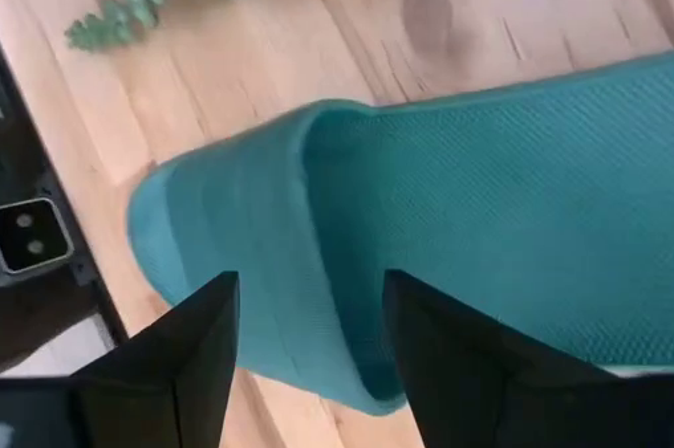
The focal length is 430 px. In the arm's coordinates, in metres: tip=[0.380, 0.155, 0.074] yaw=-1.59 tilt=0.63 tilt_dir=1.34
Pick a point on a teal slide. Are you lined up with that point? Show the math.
Teal slide: pixel (508, 191)
Going straight down, the gripper lands at: (412, 227)
Offset right in the picture: about 0.032 m
Offset up in the picture: about 0.018 m
Picture right, in the arm's axes = (cos(yaw), sin(yaw)) = (cos(-1.59), sin(-1.59)) = (-0.019, -1.000)
Picture up, in the arm's axes = (-sin(yaw), cos(yaw)) = (1.000, -0.019)
Move = offset right * picture right + offset up * picture up = 0.032 * (-0.019, -1.000) + 0.018 * (1.000, -0.019) = (0.017, -0.032) m
Goal = tip + move = (0.380, 0.155) + (0.017, -0.032) = (0.397, 0.123) m
Distance to move = sqrt(0.017^2 + (-0.032)^2) = 0.036 m
Lined up (within 0.02 m)? 0.036 >= 0.02, so no
